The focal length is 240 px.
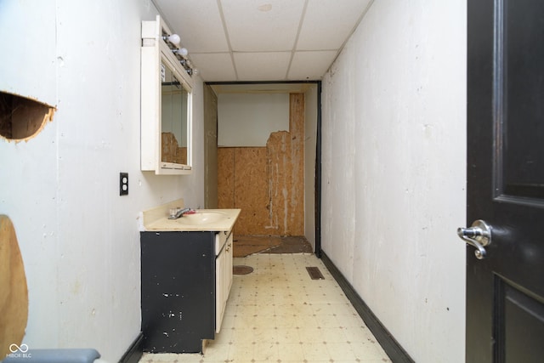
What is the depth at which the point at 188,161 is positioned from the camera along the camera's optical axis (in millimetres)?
2314

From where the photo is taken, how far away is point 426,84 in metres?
1.19

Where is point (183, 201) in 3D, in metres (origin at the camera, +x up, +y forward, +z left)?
(-0.20, 2.35, 0.88)

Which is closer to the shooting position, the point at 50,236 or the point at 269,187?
the point at 50,236

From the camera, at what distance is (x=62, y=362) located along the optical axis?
448mm

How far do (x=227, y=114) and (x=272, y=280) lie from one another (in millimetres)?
3114

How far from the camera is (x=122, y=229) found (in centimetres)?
137

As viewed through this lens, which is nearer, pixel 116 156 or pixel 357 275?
pixel 116 156

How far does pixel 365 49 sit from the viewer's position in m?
1.91

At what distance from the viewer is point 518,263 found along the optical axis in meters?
0.58

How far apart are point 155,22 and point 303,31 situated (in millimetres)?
1217

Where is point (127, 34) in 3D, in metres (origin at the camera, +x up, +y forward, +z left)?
(0.87, 1.41, 0.85)

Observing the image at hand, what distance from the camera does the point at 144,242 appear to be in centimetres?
157

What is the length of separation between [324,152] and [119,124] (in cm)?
250

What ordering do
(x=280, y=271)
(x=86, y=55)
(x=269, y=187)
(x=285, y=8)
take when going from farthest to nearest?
(x=269, y=187) → (x=280, y=271) → (x=285, y=8) → (x=86, y=55)

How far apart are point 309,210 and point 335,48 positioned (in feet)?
8.26

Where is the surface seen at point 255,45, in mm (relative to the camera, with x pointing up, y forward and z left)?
(1337, 2342, 163)

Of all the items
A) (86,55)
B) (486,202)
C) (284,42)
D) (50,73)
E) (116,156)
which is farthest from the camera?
(284,42)

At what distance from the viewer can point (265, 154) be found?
457 centimetres

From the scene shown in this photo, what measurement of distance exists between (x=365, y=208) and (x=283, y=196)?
2728mm

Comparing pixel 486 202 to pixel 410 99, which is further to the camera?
pixel 410 99

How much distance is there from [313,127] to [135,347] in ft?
11.0

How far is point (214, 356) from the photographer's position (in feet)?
5.13
